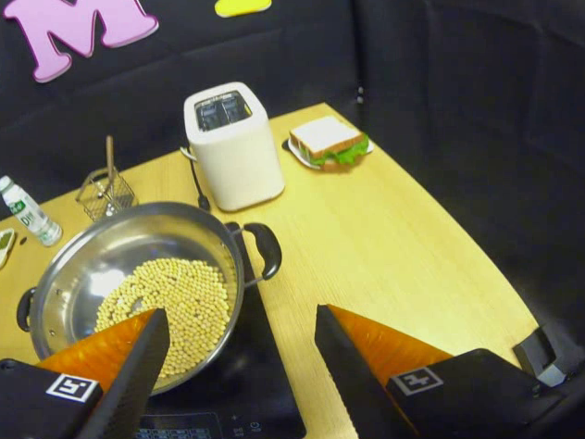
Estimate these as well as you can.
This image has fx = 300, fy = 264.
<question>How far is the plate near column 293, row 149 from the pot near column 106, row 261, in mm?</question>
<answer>approximately 416 millimeters</answer>
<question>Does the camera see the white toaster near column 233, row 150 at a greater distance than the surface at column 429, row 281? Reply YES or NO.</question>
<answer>YES</answer>
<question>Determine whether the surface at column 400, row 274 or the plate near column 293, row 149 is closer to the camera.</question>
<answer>the surface at column 400, row 274</answer>
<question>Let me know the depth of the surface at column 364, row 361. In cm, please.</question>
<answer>approximately 9.8 centimeters</answer>
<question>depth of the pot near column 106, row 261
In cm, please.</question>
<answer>approximately 35.6 centimeters</answer>
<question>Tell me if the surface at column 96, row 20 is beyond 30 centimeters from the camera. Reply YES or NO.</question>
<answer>YES</answer>
